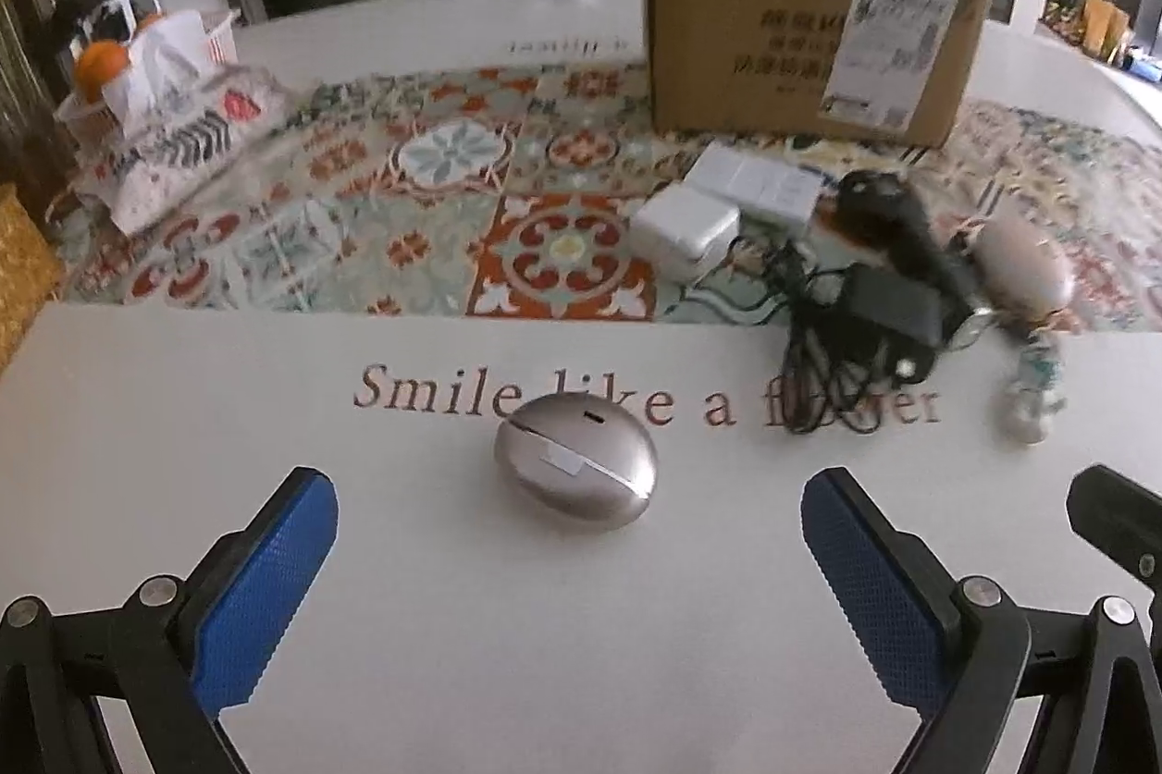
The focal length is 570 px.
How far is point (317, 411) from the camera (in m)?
0.252
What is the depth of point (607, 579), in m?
0.195
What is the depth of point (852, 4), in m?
0.278
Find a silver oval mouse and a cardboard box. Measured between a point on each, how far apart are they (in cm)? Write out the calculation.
Silver oval mouse: pixel (577, 453), depth ≈ 19.8 cm
Cardboard box: pixel (794, 15), depth ≈ 29.1 cm
Offset in the image plane ≈ 26.6 cm
Depth offset = 29.1 − 19.8 = 9.3 cm
Total distance = √(offset in the image plane² + depth offset²) = √(26.6² + 9.3²) = 28.2 cm
